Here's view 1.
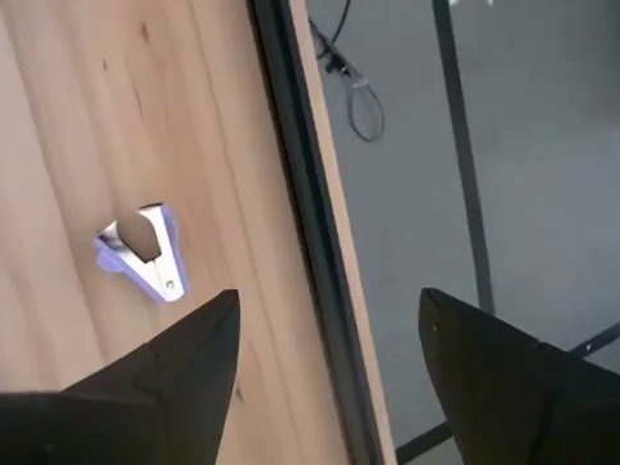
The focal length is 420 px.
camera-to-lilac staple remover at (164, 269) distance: 23 cm.
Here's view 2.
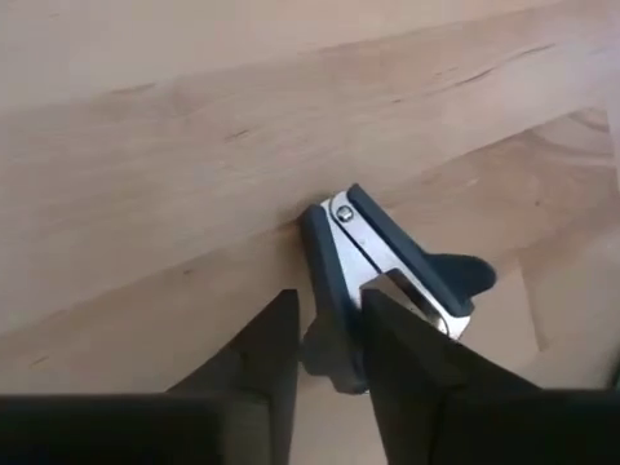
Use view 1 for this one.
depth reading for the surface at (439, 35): 143 cm.
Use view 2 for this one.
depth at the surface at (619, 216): 22 cm.
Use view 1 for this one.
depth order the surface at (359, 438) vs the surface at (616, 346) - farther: The surface at (616, 346).
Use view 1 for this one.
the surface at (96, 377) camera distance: 6 cm.
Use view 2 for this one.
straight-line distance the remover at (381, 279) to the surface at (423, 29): 10 cm.
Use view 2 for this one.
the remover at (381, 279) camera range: 12 cm.
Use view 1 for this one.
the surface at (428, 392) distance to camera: 148 cm.
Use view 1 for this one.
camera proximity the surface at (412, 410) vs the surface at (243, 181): The surface at (243, 181).
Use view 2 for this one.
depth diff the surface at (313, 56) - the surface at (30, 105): 4 cm.
